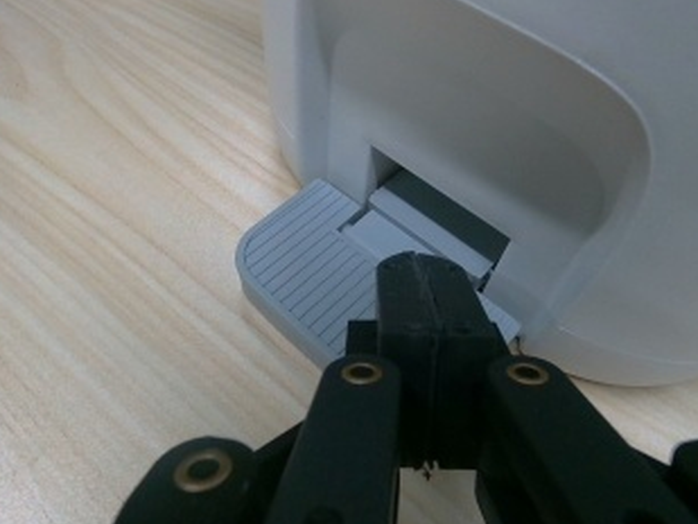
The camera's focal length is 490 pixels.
[request] What distance is there between the pedal @ (306, 272) and the spot at pixel (224, 168)?
[reply] roughly 5.7 cm
[request] What distance is there between the spot at pixel (251, 116) and the spot at pixel (240, 367)?
[reply] roughly 9.5 cm
[request] What distance is there between the spot at pixel (193, 242) and the spot at pixel (215, 217)?
[reply] roughly 1.1 cm
[request] What distance is there between the spot at pixel (389, 416) and the spot at pixel (624, 269)?
[reply] roughly 5.2 cm
[request] Estimate the camera's range to the pedal @ (306, 272).
[reply] roughly 12.1 cm
[request] Which object lies further away from the lens, the spot at pixel (224, 168) or the spot at pixel (624, 269)?
[reply] the spot at pixel (224, 168)
[request] Report the depth value at the spot at pixel (193, 242).
[reply] roughly 13.9 cm
